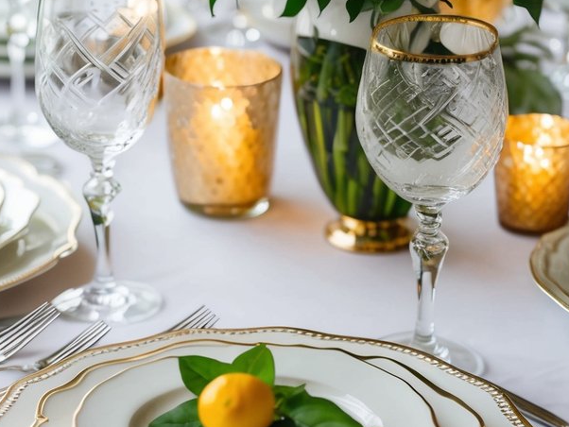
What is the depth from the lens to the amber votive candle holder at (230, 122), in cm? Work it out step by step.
Opposite edges: (220, 47), (220, 219)
Real size parallel to the image plane ≈ 14.3 cm
Size in pixels = 219 - 47 = 172 px
Focal length ≈ 1260 px
Distance from the camera = focal length · real size / size in pixels = 1260 · 14.3 / 172 = 104.8 cm
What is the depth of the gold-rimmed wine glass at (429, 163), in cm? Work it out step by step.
Opposite edges: (442, 14), (411, 347)
Real size parallel to the image plane ≈ 20.8 cm
Size in pixels = √((442 - 411)² + (347 - 14)²) = 334 px
Distance from the camera = focal length · real size / size in pixels = 1260 · 20.8 / 334 = 78.5 cm
